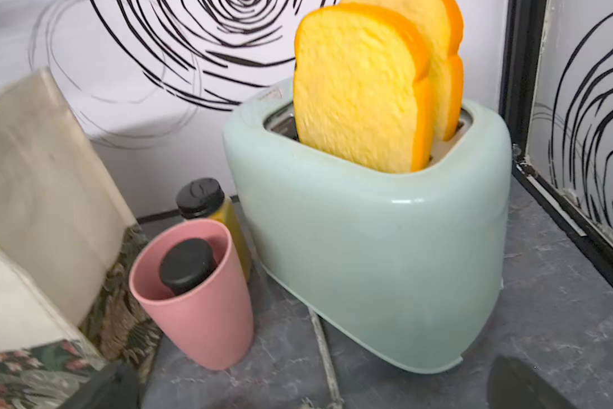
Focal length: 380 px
Q: In photo terms, if a rope tied to the pink cup is pulled rightwards, does the pink cup move away from the centre or toward the centre?
A: Toward the centre.
Q: Which way must the camera pan, left or right, for the pink cup to leave the frame without ever passing the middle?
A: Right.
